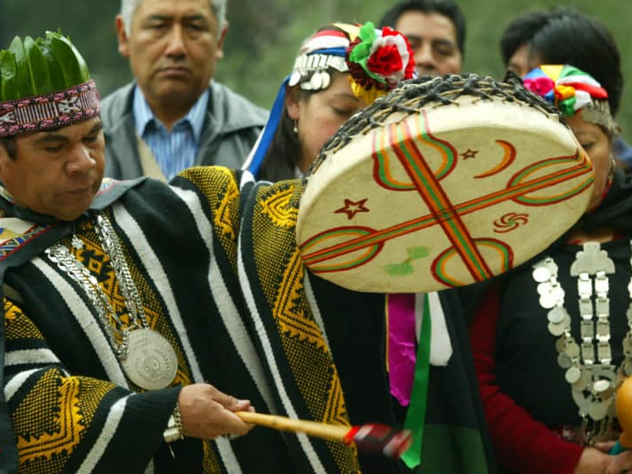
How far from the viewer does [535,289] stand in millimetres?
7539

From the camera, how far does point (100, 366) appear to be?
6392 millimetres

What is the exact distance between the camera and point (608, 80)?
29.6 feet

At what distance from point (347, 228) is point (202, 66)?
3737 mm

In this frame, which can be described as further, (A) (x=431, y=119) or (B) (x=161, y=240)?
(B) (x=161, y=240)

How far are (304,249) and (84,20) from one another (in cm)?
2899

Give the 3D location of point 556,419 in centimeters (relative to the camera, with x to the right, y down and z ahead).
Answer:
(75, 57, 737)

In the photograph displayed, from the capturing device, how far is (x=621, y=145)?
10.3 meters

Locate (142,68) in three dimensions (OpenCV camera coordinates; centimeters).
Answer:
(-72, -70, 984)

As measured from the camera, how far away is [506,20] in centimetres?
2317

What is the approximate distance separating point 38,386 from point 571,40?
3834 mm

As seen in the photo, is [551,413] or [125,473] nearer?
[125,473]

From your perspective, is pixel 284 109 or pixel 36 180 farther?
pixel 284 109

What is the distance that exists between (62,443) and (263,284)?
90 centimetres

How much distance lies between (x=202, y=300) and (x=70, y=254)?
43cm

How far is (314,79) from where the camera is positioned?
7504 mm

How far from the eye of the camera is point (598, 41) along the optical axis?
29.9ft

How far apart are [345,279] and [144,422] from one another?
0.76 meters

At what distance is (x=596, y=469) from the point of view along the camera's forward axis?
7196mm

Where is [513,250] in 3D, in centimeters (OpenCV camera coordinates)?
(55, 4, 660)

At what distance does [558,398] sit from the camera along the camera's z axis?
24.1 ft
